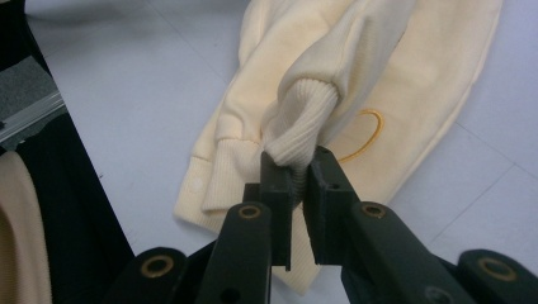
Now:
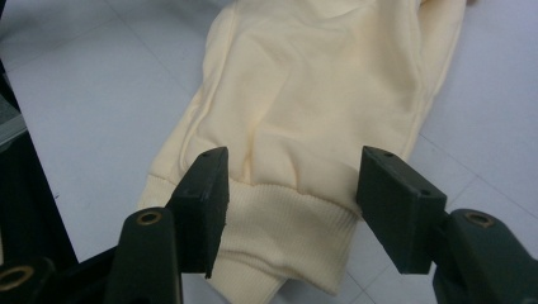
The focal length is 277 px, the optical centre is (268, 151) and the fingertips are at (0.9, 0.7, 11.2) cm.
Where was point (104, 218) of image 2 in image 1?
[148, 197]
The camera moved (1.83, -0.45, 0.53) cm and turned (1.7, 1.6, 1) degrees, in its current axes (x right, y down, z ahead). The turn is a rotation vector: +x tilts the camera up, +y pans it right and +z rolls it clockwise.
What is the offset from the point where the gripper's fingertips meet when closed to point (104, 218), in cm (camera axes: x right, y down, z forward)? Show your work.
In image 1: (148, 197)
Lens distortion: small
Without the rotation = (148, 197) rotated by (-1.7, -1.6, -1) degrees = (139, 208)
Parallax in x = 139 − 104 = 35 px
Pixels from centre = 139 − 268 = -129 px
Depth = (focal length × move right − pixels from centre × move ahead) ÷ parallax = (277 × 1.83 − (-129) × 0.53) ÷ 35 = (506.91 − (-68.37)) ÷ 35 = 575.28 ÷ 35 = 16.4 cm
Right of the camera = (x − centre x) × depth ÷ focal length = (104 − 268) × 16.4 ÷ 277 = -9.7 cm
Down from the camera = (y − centre y) × depth ÷ focal length = (218 − 151) × 16.4 ÷ 277 = 4.0 cm
From the fingertips = (right, down, depth) − fingertips = (-9.7, 4.0, 16.4) − (0.9, 0.7, 11.2) = (-10.6, 3.3, 5.2) cm
Between the fingers? no
